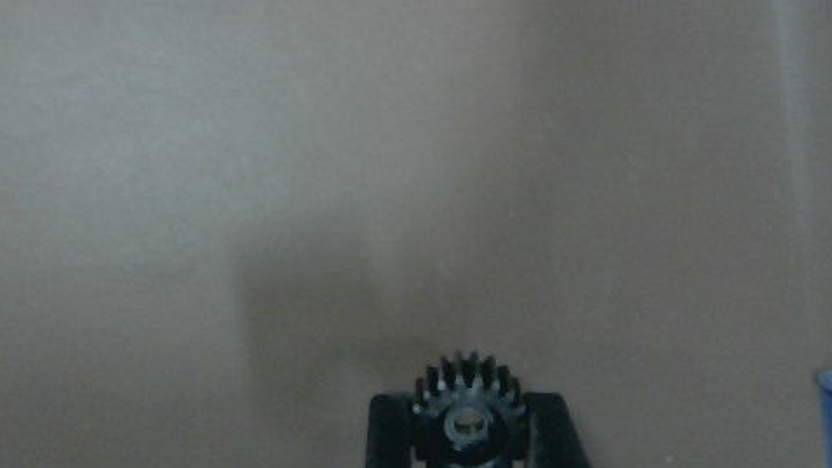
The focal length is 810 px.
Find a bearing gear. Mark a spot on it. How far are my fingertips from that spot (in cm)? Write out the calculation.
Where the fingertips would meet: at (465, 443), depth ≈ 16.0 cm
Bearing gear: at (470, 407), depth ≈ 15.3 cm
Ahead = object depth − fingertip depth = 15.3 − 16.0 = -0.7 cm
Right of the fingertips ≈ 0.0 cm
Down from the fingertips ≈ -0.9 cm
Distance = √(ahead² + right² + down²) = √((-0.7)² + 0.0² + (-0.9)²) = 1.1 cm
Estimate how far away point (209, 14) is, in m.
0.16
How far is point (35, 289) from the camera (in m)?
0.17
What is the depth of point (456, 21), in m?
0.16
